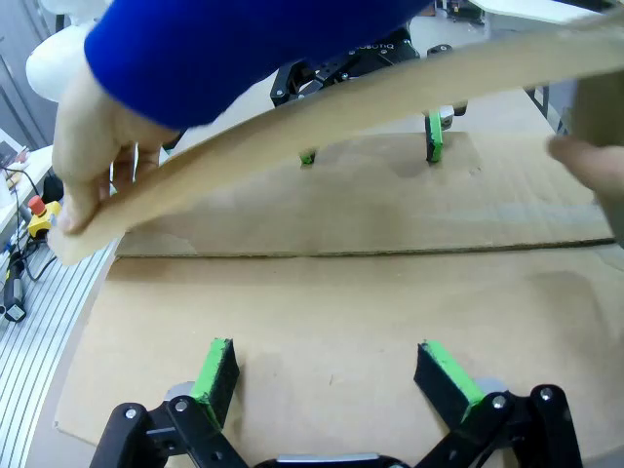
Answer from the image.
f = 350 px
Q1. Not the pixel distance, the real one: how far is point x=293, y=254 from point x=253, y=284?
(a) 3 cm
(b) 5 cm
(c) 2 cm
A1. (b) 5 cm

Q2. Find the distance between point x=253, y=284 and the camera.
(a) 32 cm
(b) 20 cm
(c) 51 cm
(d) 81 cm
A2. (a) 32 cm

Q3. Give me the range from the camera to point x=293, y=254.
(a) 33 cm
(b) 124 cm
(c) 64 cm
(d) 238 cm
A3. (a) 33 cm

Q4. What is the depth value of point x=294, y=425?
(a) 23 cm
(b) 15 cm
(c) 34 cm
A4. (a) 23 cm

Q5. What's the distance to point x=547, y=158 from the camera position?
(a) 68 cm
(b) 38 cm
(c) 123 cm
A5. (b) 38 cm

